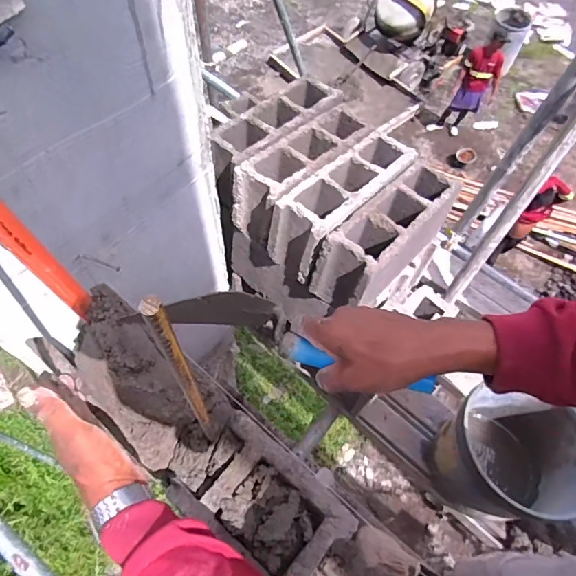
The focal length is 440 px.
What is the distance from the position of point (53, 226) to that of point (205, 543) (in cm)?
40.9

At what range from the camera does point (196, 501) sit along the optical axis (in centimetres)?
48.1

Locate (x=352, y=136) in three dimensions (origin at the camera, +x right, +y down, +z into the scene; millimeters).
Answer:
(168, -391, 1138)

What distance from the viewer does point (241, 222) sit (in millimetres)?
1124

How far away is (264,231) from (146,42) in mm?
614

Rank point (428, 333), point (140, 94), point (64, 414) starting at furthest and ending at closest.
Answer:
point (140, 94) > point (64, 414) > point (428, 333)

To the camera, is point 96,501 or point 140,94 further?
point 140,94

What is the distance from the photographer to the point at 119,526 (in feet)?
1.164

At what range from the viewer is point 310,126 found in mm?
1140

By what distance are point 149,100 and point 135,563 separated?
1.595ft

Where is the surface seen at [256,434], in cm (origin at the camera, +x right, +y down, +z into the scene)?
(-3.6, 17.1, 51.3)

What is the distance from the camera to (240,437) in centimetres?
51.5

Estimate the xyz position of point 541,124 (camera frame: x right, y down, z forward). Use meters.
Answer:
(0.741, -0.476, 1.287)

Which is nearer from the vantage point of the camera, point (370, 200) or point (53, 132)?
point (53, 132)

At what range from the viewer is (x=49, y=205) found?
52.3cm

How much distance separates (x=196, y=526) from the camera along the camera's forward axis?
14.63 inches

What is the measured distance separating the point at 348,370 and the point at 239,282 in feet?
3.305

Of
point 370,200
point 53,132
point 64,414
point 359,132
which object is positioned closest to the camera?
point 64,414

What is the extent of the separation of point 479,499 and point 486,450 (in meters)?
0.182

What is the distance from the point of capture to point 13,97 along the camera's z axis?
41.5 centimetres

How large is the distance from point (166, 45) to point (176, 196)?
24.9 centimetres

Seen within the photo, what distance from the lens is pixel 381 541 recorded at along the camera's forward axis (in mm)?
1263

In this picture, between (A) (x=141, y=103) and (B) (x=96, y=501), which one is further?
(A) (x=141, y=103)
